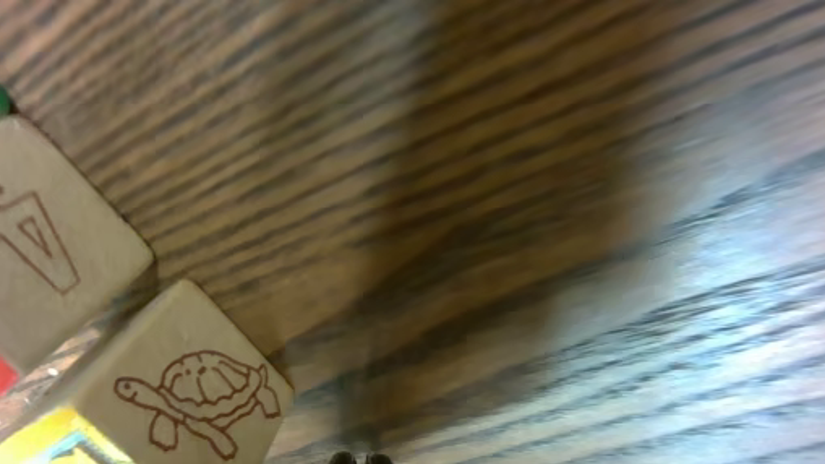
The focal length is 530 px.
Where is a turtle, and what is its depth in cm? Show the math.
Pixel: (209, 390)
Edges: (182, 355), (216, 451)
Span in the image = sqrt((216 - 182)^2 + (451 - 355)^2) = 102 px
True span ≈ 1.6 cm
Depth = focal length * true span / span in the image = 530 * 1.6 / 102 = 8.3 cm
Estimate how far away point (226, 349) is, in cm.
9.1
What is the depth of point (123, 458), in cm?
7.3
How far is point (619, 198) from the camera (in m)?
0.07
